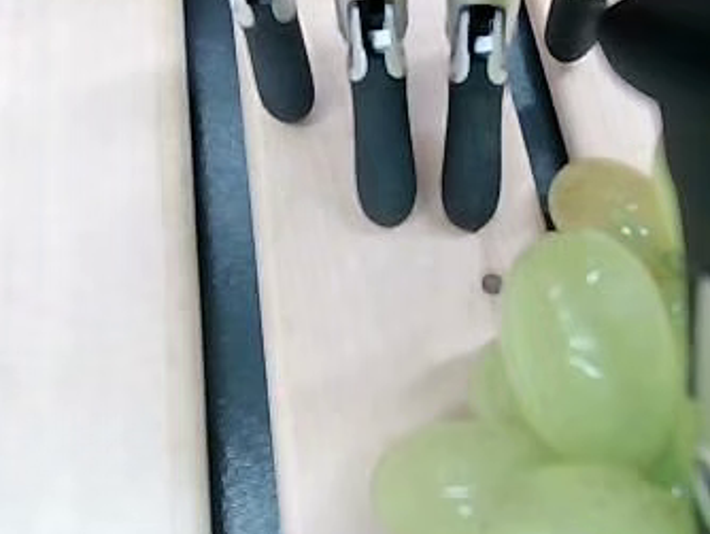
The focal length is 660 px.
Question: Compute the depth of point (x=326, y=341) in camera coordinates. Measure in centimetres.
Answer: About 13.2 cm.

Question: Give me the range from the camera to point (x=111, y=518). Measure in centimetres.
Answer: About 12.6 cm.

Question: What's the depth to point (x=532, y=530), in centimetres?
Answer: About 8.8 cm.

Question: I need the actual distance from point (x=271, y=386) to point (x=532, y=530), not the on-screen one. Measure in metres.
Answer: About 0.061 m.

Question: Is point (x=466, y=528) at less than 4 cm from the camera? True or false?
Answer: False.

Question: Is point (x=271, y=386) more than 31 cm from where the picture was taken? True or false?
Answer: False.

